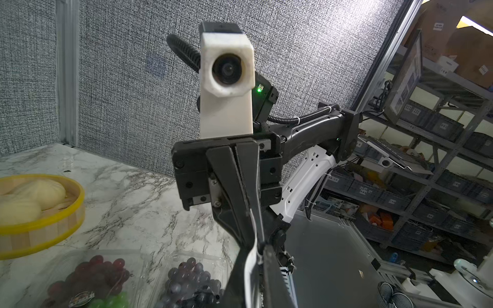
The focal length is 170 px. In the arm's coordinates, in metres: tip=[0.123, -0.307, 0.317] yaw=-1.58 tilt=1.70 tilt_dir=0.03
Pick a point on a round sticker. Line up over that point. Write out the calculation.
Round sticker: at (81, 296)
Spot straight below the gripper: (252, 254)
Gap right in the picture ≈ -0.166 m
Gap up in the picture ≈ 0.090 m, after correcting for the viewing angle (in raw pixels, the point is below the landing spot)
Picture right, in the arm's axes = (cos(yaw), sin(yaw)) = (cos(-1.58), sin(-1.58)) = (-0.009, -1.000)
Picture up, in the arm's axes = (-sin(yaw), cos(yaw)) = (1.000, -0.009)
Move = gap right × picture right + gap up × picture up = -0.166 × (-0.009, -1.000) + 0.090 × (1.000, -0.009) = (0.091, 0.165) m
Target = tip + move = (0.123, -0.307) + (0.091, 0.165) = (0.214, -0.142) m
Distance to move = √(0.091² + 0.165²) = 0.188 m
Lined up before moving (within 0.02 m)? 0.188 ≥ 0.02, so no
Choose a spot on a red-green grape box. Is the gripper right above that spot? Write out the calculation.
Red-green grape box: at (88, 279)
Spot straight below the gripper: (252, 254)
Gap right in the picture ≈ -0.176 m
Gap up in the picture ≈ 0.112 m, after correcting for the viewing angle (in raw pixels, the point is below the landing spot)
Picture right, in the arm's axes = (cos(yaw), sin(yaw)) = (cos(-1.58), sin(-1.58)) = (-0.009, -1.000)
Picture up, in the arm's axes = (-sin(yaw), cos(yaw)) = (1.000, -0.009)
Move = gap right × picture right + gap up × picture up = -0.176 × (-0.009, -1.000) + 0.112 × (1.000, -0.009) = (0.114, 0.175) m
Target = tip + move = (0.123, -0.307) + (0.114, 0.175) = (0.237, -0.132) m
Distance to move = √(0.114² + 0.175²) = 0.209 m
Lined up (within 0.02 m)? 0.209 ≥ 0.02, so no
